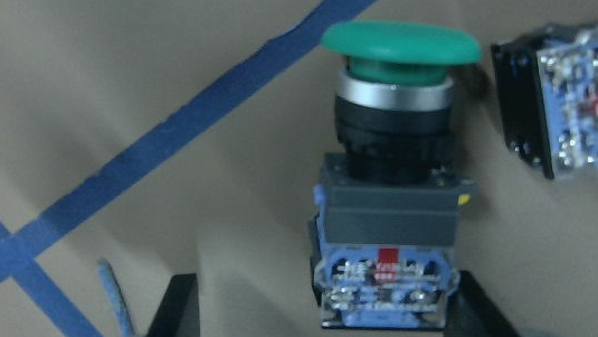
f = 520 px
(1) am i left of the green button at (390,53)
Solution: yes
